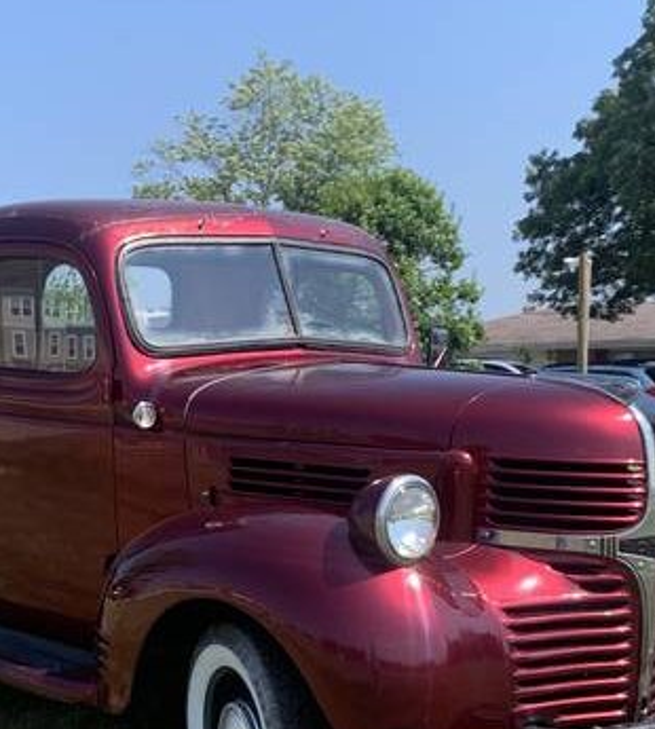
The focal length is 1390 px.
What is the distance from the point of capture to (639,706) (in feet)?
12.3

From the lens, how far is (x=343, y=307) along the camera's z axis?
5.19 metres

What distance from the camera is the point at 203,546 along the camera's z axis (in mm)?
3770

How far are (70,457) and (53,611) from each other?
58 cm

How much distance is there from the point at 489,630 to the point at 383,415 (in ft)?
2.49

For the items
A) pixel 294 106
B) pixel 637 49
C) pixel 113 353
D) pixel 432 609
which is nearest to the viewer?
pixel 432 609

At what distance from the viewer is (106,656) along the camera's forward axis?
4.00 metres

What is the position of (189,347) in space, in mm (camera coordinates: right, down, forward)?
(-467, -56, 4693)

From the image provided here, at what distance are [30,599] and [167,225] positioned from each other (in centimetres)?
143

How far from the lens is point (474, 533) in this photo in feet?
12.4

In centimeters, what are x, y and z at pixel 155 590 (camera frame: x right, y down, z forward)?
(-48, 63, 381)

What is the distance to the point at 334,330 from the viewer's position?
509 cm

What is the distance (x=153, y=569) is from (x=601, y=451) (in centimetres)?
127

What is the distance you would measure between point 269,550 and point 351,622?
1.15ft

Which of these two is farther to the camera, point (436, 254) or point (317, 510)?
point (436, 254)

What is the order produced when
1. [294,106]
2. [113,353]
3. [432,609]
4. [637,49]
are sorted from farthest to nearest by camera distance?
1. [294,106]
2. [637,49]
3. [113,353]
4. [432,609]

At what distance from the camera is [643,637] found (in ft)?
12.3

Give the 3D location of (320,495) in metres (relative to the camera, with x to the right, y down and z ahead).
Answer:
(-0.02, 0.38, 4.01)

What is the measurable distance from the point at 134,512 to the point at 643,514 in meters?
1.63

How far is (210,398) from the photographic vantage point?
4.34m

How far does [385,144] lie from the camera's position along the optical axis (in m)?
53.3

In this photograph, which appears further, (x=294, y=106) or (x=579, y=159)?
(x=294, y=106)

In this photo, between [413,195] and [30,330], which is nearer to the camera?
[30,330]
